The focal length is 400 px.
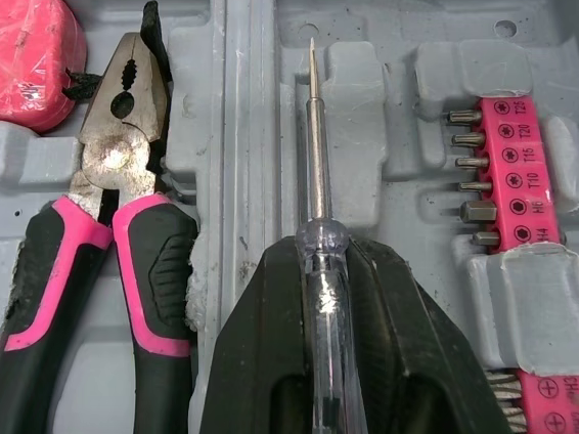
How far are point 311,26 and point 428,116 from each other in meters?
0.05

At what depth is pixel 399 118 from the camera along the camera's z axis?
124mm

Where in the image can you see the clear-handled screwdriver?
(314,136)

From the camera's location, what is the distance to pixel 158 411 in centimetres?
9.7

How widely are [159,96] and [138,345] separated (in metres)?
0.07

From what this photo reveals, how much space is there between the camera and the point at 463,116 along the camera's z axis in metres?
0.12

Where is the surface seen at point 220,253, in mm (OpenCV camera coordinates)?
(-18, 10, 108)

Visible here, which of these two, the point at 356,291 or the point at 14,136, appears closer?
the point at 356,291

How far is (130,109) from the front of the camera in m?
0.12

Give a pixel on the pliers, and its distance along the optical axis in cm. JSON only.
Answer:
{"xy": [114, 162], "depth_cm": 11.7}

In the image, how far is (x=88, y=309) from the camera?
113 millimetres

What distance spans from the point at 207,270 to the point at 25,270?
0.05 metres

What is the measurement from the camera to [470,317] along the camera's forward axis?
11.1cm

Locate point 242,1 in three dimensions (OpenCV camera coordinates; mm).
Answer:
(-15, -70, 128)

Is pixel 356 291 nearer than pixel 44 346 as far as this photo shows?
Yes

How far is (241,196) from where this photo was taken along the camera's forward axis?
0.11m

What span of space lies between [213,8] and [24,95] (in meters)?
0.07

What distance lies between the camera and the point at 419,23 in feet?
0.46

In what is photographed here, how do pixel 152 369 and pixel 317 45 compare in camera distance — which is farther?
pixel 317 45
